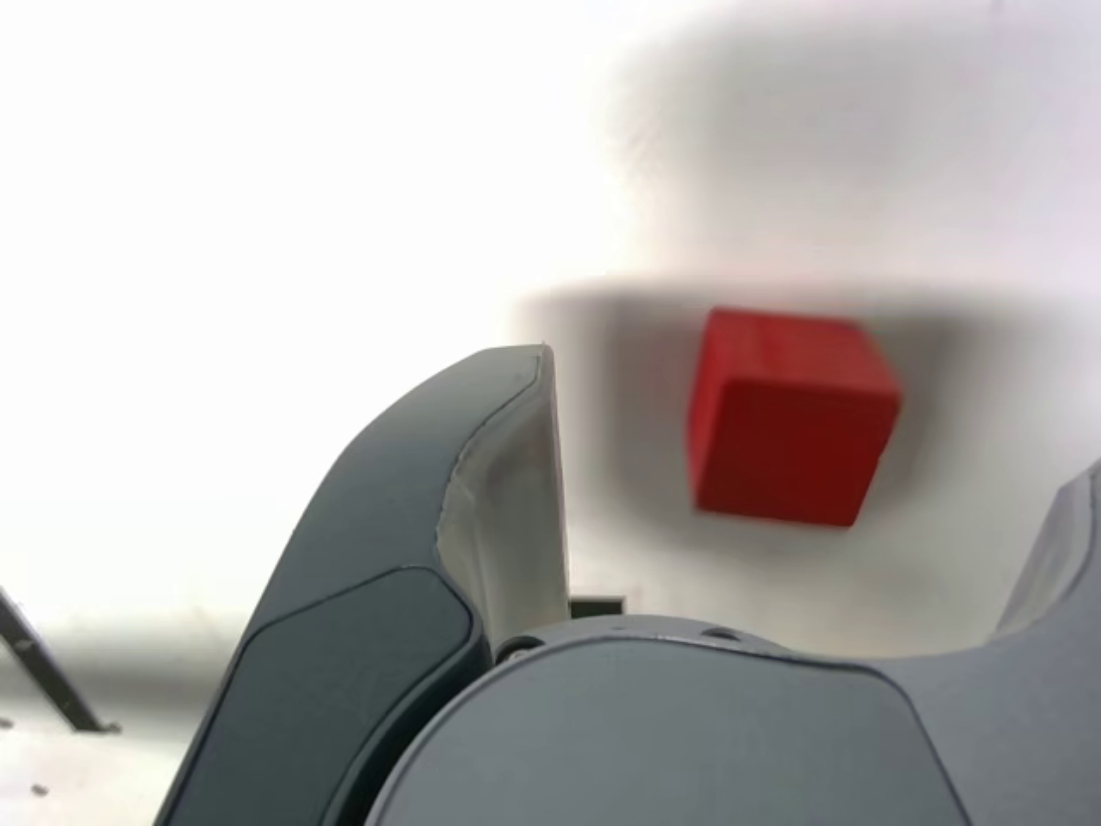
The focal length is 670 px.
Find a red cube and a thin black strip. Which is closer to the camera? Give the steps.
Red cube: at (797, 400), depth ≈ 15.0 cm
Thin black strip: at (28, 646), depth ≈ 30.8 cm
Compare the depths: 15.0 < 30.8
Answer: red cube
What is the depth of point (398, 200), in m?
0.177
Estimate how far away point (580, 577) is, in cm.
24.0
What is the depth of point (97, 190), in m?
0.186
